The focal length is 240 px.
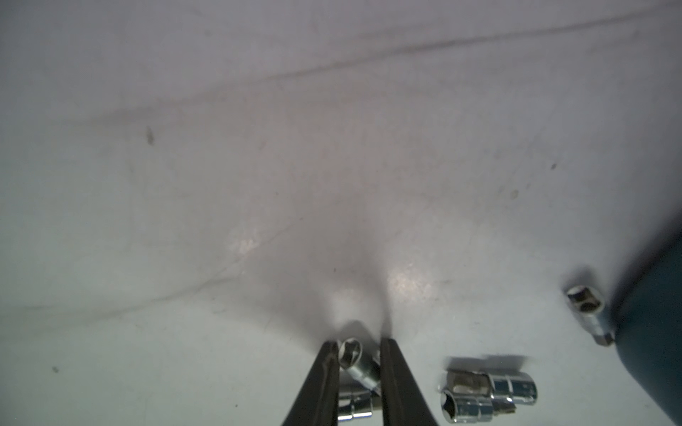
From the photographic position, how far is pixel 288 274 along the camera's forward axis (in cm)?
7.7

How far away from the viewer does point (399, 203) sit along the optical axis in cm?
6.9

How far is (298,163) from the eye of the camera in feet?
0.201

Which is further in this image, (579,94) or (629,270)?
(629,270)

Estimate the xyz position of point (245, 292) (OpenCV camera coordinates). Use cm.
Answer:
(-3.3, 2.5, 7.8)

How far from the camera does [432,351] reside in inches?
3.94

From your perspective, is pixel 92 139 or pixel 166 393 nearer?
pixel 92 139

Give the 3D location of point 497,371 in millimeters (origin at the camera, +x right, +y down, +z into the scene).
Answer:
(69, 68, 109)

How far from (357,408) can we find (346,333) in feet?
0.116

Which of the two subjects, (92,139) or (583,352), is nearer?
(92,139)

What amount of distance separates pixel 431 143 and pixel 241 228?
0.185 feet

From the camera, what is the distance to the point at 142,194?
0.062 m

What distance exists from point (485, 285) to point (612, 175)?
0.156ft

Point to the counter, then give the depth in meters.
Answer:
[259,184], 0.063 meters

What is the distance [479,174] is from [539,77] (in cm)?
2.4

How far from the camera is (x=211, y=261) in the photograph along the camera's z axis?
0.072 meters

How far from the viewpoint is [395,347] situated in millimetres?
85

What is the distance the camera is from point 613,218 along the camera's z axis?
77 mm
